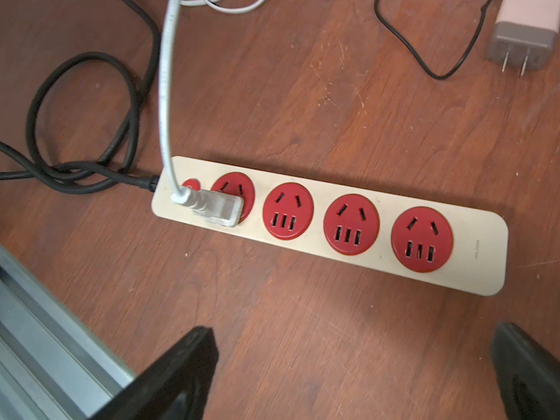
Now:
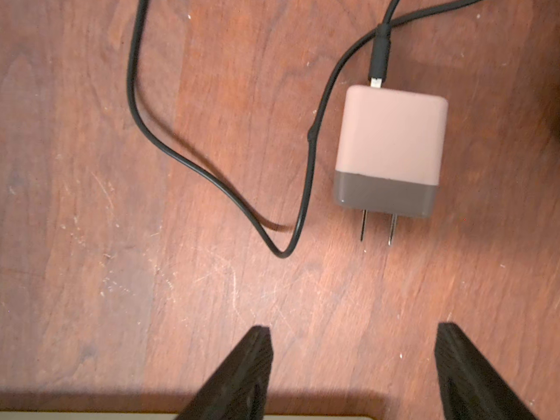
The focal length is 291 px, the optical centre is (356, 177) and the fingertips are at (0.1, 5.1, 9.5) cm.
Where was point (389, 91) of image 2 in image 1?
out of view
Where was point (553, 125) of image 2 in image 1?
out of view
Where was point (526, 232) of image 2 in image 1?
out of view
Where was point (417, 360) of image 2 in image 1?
[530, 179]
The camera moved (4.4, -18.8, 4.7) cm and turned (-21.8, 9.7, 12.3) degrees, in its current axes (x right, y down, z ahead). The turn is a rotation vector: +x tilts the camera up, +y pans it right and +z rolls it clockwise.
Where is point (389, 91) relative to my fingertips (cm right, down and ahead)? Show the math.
In image 1: out of view, so can't triangulate
Depth ≈ 11.2 cm
Right of the camera ≈ 1.3 cm
Down from the camera ≈ -3.1 cm
Offset = (right, down, depth) - fingertips = (1.3, -3.1, 11.2) - (0.1, 5.1, 9.5) = (1.2, -8.2, 1.7) cm
Between the fingers? no
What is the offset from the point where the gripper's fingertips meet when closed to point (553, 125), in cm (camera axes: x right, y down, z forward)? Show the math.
In image 1: out of view, so can't triangulate
Depth ≈ 13.6 cm
Right of the camera ≈ 9.3 cm
Down from the camera ≈ -2.3 cm
Offset = (right, down, depth) - fingertips = (9.3, -2.3, 13.6) - (0.1, 5.1, 9.5) = (9.2, -7.4, 4.1) cm
Between the fingers? no
